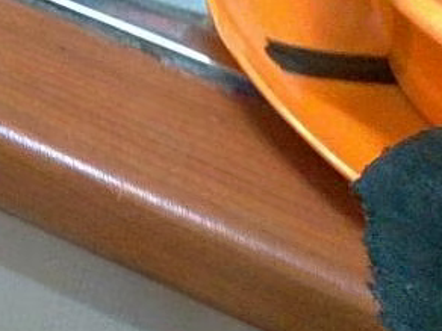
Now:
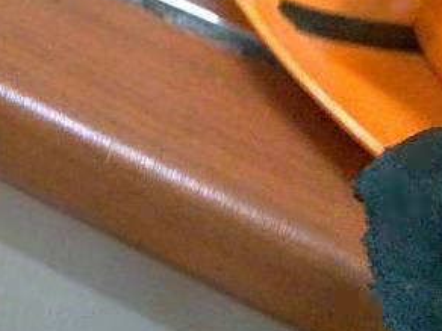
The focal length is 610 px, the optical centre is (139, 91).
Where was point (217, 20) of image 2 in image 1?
[209, 61]
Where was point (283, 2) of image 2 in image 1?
[270, 43]
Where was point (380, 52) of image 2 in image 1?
[359, 85]
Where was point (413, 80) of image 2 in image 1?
[390, 111]
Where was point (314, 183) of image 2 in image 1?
[304, 212]
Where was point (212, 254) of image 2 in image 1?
[216, 280]
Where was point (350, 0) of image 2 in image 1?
[329, 37]
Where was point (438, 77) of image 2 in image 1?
[411, 107]
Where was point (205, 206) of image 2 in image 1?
[207, 238]
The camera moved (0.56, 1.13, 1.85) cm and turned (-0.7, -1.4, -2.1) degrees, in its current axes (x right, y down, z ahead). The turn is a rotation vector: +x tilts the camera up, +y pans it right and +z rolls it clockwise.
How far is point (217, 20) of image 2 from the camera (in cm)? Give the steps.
Match in image 1: (209, 61)
Lens distortion: small
Corrected for the turn = (209, 61) rotated by (0.7, 1.4, 2.1) degrees = (225, 56)
Parallax in y = 56 − 20 = 36 px
Pixels from centre = 56 − 91 = -35 px
Depth = (focal length × move down − pixels from centre × move ahead) / parallax = (610 × 1.13 − (-35) × 1.85) / 36 = (689.3 − (-64.75)) / 36 = 754.05 / 36 = 20.9 cm
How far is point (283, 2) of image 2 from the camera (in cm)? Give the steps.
Match in image 1: (270, 43)
Lens distortion: small
Corrected for the turn = (270, 43) rotated by (0.7, 1.4, 2.1) degrees = (288, 40)
Parallax in y = 40 − 2 = 38 px
Pixels from centre = 40 − 91 = -51 px
Depth = (focal length × move down − pixels from centre × move ahead) / parallax = (610 × 1.13 − (-51) × 1.85) / 38 = (689.3 − (-94.35)) / 38 = 783.65 / 38 = 20.6 cm
